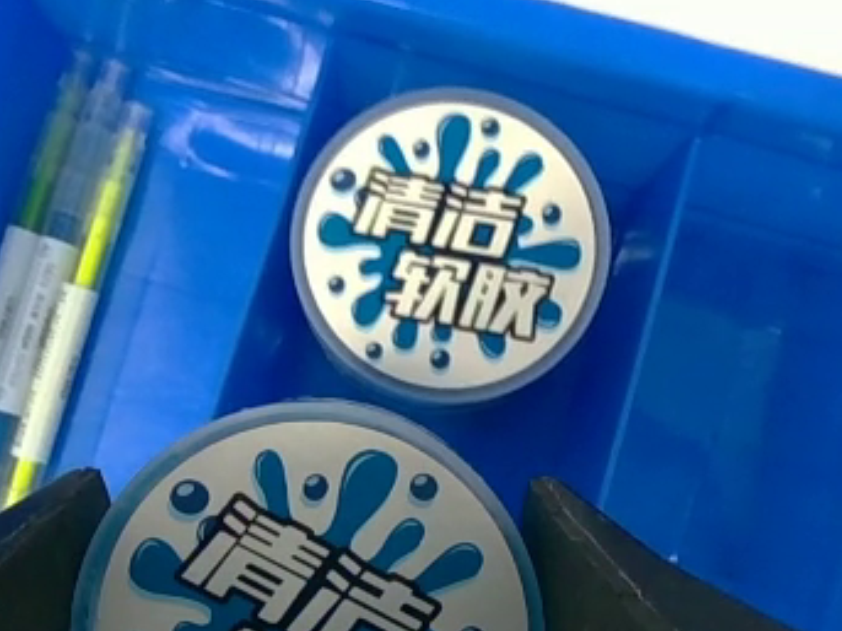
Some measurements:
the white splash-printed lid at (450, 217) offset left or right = right 1.0 in
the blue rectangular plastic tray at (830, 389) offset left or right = right 5.3 in
